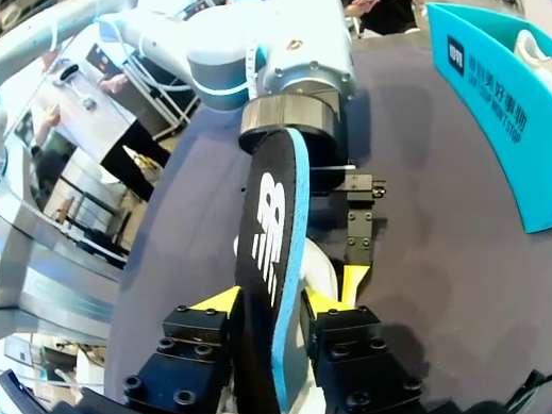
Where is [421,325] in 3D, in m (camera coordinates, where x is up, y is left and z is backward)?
(-0.106, -0.131, -0.149)

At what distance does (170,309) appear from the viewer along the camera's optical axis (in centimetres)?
27.6

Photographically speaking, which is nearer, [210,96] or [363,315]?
[363,315]

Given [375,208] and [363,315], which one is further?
[375,208]

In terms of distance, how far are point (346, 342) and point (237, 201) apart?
27.4 centimetres

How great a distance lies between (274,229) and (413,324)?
6.63 inches

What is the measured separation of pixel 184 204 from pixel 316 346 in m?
0.36

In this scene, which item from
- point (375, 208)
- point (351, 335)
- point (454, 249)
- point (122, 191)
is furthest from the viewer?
point (122, 191)

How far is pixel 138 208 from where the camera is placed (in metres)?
2.10

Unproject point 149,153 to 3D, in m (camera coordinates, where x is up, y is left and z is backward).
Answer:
(0.360, 0.856, -1.315)

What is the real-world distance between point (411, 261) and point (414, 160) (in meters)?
0.13

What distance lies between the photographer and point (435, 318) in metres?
0.14

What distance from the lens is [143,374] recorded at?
47mm

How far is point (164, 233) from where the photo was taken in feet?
1.21

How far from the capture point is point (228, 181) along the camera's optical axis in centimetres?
36.2

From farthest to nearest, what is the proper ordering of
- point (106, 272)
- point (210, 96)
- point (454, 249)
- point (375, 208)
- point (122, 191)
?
point (122, 191), point (106, 272), point (210, 96), point (375, 208), point (454, 249)

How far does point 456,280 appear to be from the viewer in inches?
5.95

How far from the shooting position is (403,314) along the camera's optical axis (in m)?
0.16

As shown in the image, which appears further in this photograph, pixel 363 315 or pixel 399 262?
pixel 399 262

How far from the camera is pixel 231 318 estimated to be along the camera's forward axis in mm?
88

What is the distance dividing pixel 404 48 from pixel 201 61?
1.543 feet

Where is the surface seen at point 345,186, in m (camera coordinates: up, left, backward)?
(0.016, -0.054, -0.168)

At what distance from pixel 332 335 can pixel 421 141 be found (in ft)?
0.90
